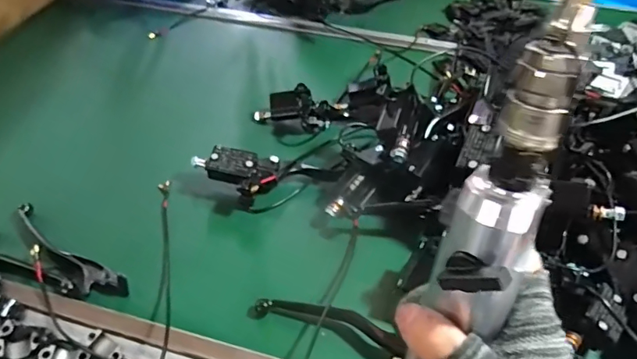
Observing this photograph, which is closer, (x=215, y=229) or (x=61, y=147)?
(x=215, y=229)

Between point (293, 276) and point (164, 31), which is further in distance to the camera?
point (164, 31)

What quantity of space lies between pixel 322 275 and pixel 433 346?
30.6cm

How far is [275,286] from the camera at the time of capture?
50.7 cm

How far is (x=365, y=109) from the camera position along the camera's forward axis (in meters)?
0.67

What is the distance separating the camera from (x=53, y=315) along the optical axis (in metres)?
0.45

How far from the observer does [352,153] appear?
0.57 metres

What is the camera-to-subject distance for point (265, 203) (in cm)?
58.1

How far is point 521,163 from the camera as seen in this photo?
185 millimetres

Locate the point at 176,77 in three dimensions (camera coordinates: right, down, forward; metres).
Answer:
(-0.237, -0.169, 0.770)

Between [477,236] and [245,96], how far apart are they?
22.73 inches

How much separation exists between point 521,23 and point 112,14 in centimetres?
75.6

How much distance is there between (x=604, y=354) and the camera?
454 mm

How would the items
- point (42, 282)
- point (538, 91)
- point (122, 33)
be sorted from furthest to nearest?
1. point (122, 33)
2. point (42, 282)
3. point (538, 91)

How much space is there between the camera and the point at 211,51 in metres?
0.81

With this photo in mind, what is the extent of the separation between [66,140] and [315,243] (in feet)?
1.26

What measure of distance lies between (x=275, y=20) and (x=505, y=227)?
0.81m

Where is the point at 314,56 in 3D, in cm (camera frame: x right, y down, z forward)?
(-0.9, -21.3, 81.7)

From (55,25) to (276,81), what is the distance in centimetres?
47.4

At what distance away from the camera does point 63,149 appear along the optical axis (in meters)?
0.63

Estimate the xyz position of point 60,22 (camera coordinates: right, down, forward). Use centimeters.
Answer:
(-50.1, -30.5, 89.2)

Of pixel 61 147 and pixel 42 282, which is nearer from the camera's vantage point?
pixel 42 282

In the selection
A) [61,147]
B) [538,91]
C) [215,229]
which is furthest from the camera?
[61,147]
